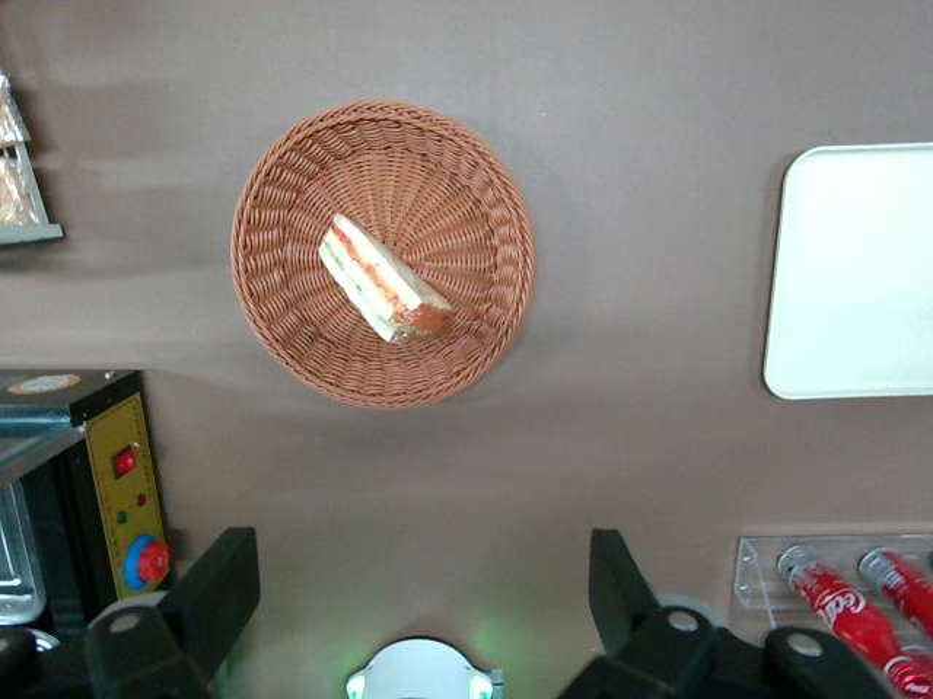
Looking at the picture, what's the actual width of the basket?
I'd put it at 289 mm.
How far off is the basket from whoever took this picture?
It's roughly 558 mm from the lens.
